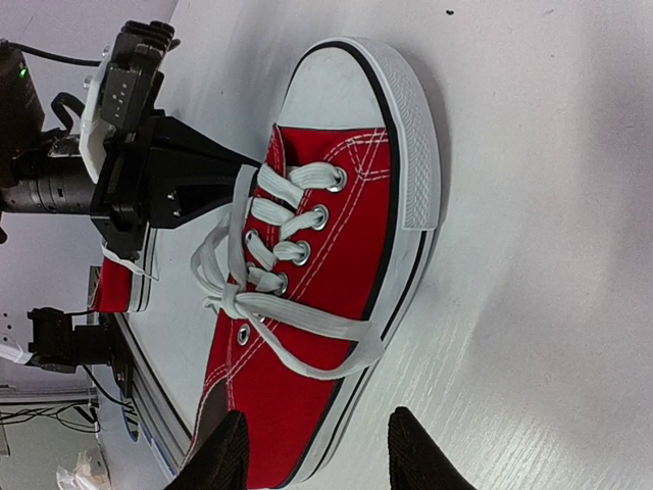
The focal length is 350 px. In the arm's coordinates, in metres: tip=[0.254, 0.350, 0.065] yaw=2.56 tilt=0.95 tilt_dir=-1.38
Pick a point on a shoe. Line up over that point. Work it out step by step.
Shoe: pixel (330, 242)
Where the gripper would land: (433, 378)
Offset right in the picture ≈ -0.019 m
Offset up in the picture ≈ 0.058 m
Picture right, in the arm's axes = (cos(yaw), sin(yaw)) = (cos(2.56), sin(2.56)) = (-0.836, 0.549)
Picture up, in the arm's axes = (-sin(yaw), cos(yaw)) = (-0.549, -0.836)
Move = offset right · picture right + offset up · picture up = -0.019 · (-0.836, 0.549) + 0.058 · (-0.549, -0.836) = (-0.016, -0.059) m
Goal = tip + move = (0.254, 0.350) + (-0.016, -0.059) = (0.238, 0.291) m
Distance to move = √((-0.016)² + (-0.059)²) = 0.061 m
Lined up before the move (within 0.02 m)? 0.061 ≥ 0.02, so no
